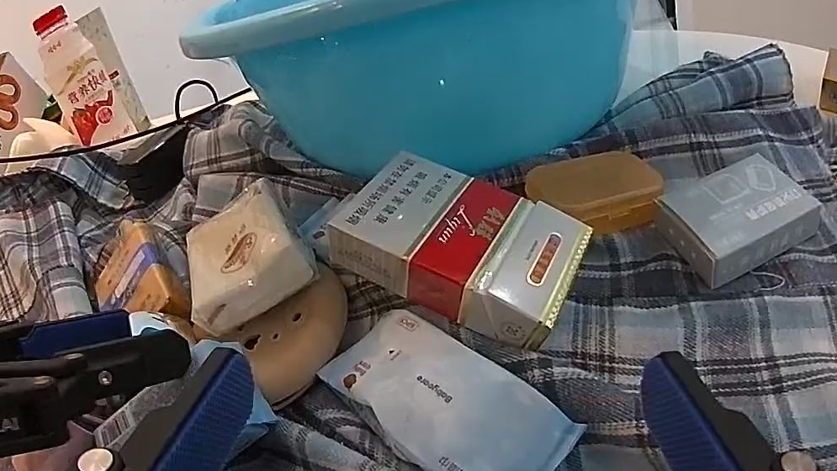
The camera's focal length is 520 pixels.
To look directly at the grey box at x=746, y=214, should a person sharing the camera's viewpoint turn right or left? right
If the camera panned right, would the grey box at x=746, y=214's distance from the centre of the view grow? no
